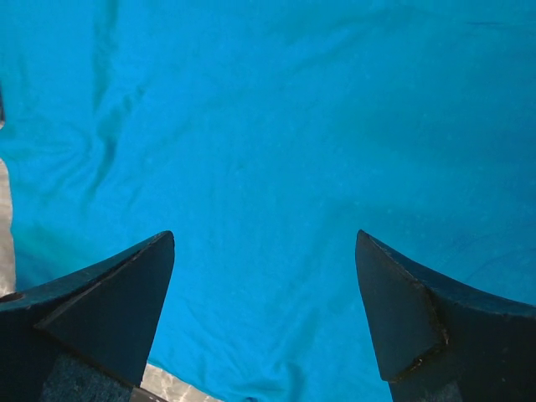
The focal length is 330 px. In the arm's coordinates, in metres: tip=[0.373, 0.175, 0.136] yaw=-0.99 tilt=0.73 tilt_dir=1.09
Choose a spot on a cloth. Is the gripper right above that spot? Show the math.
Cloth: at (265, 130)
Where the gripper would land: (332, 187)
Error right in the image ≈ -0.056 m
Error up in the image ≈ 0.043 m
Image right, in the arm's axes = (cos(yaw), sin(yaw)) = (cos(-0.99), sin(-0.99)) = (0.549, -0.836)
Image up, in the arm's axes = (-sin(yaw), cos(yaw)) = (0.836, 0.549)
Move = error right × image right + error up × image up = -0.056 × (0.549, -0.836) + 0.043 × (0.836, 0.549) = (0.005, 0.070) m
Goal = tip + move = (0.373, 0.175) + (0.005, 0.070) = (0.378, 0.245) m
Distance to move = √(0.005² + 0.070²) = 0.070 m
Lined up (within 0.02 m)? 0.070 ≥ 0.02, so no
